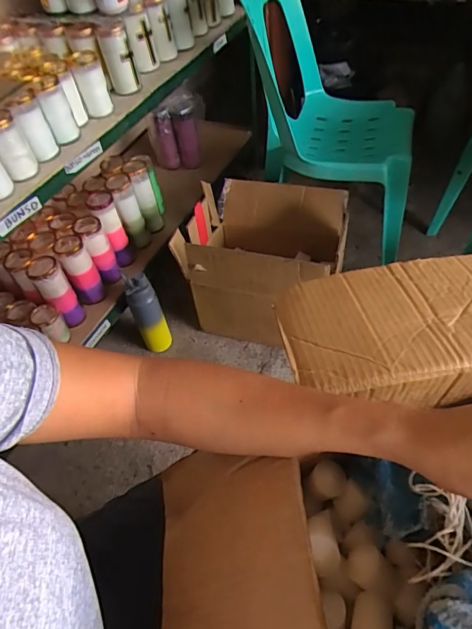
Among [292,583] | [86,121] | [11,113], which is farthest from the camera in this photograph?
[86,121]

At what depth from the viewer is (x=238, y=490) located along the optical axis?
0.355 meters

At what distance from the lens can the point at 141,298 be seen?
3.740ft

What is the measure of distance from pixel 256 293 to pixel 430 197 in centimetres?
93.4

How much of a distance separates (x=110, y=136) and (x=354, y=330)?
87.9 cm

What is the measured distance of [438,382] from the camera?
1.251 feet

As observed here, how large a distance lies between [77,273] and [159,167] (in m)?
0.751

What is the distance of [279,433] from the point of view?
31.8 centimetres

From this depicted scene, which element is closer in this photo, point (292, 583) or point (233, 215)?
point (292, 583)

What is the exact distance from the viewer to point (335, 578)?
41.3 cm

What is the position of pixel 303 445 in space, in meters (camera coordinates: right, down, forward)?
(0.049, 0.096, 0.314)

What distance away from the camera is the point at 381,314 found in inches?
16.63

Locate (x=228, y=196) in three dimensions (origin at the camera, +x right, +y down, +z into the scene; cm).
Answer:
(-2.3, -36.3, 131.8)

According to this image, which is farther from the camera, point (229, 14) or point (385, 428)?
point (229, 14)

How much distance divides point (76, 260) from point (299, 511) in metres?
0.932

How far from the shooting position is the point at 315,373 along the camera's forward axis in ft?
1.241

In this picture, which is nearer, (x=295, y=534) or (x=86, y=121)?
(x=295, y=534)

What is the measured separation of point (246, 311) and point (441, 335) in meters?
0.795

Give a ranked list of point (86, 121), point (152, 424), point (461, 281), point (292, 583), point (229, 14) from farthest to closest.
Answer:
point (229, 14) → point (86, 121) → point (461, 281) → point (152, 424) → point (292, 583)

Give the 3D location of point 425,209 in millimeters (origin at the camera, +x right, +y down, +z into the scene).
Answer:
(736, -408, 1663)

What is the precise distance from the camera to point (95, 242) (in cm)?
112.7

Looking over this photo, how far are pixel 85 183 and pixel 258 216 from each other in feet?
1.761

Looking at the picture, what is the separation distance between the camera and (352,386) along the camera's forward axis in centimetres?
36.5
